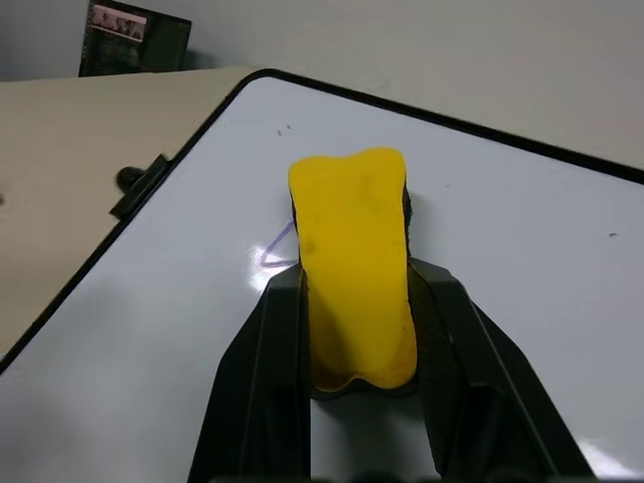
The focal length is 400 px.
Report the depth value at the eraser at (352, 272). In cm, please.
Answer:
9.8
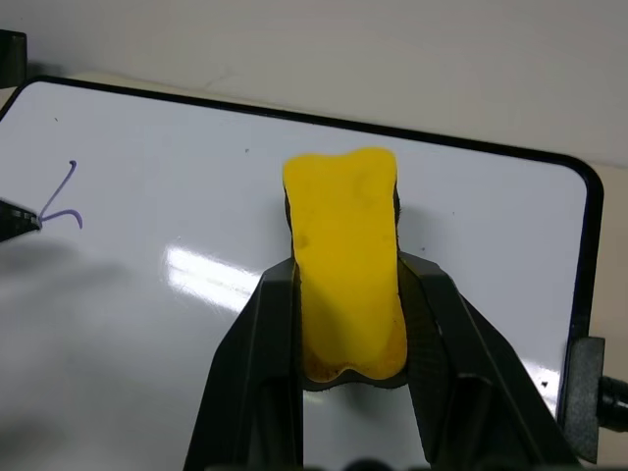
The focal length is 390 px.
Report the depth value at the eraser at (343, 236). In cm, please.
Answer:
9.9
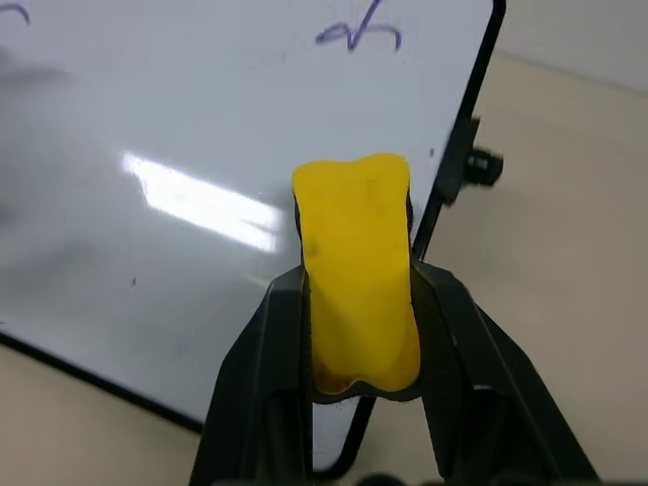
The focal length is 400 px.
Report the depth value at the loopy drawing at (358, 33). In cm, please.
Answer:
16.4
